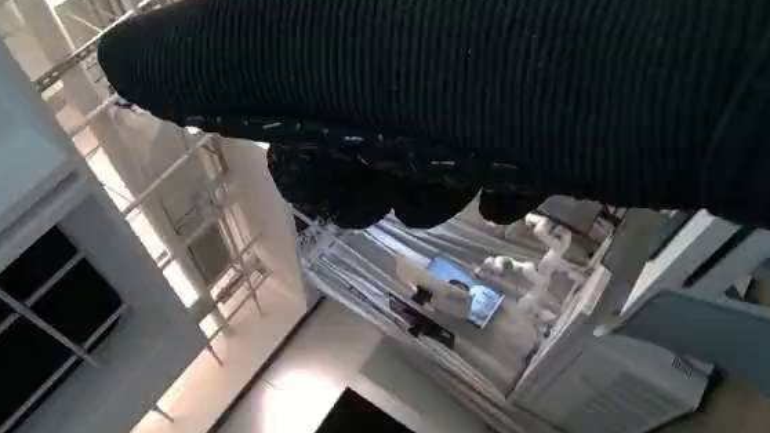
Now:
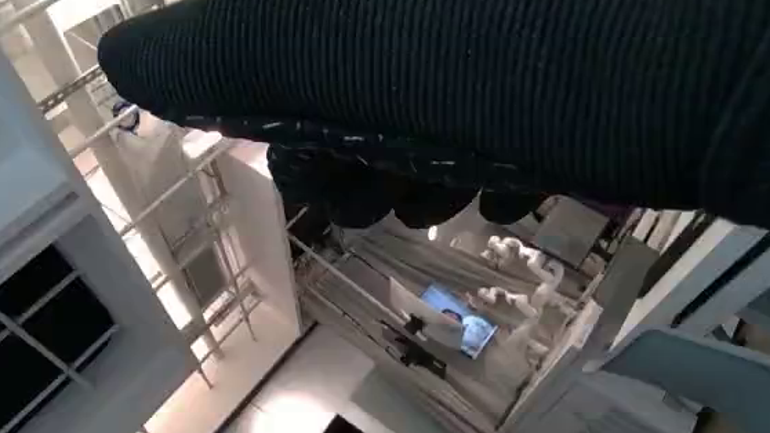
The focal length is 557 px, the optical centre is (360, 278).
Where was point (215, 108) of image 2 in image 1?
on the gripper
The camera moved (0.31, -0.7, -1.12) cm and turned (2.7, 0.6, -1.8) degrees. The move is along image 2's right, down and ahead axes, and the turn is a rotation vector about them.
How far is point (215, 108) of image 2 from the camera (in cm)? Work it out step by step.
Match in image 1: it moves with the camera, so can't triangulate
Depth ≈ 8.0 cm
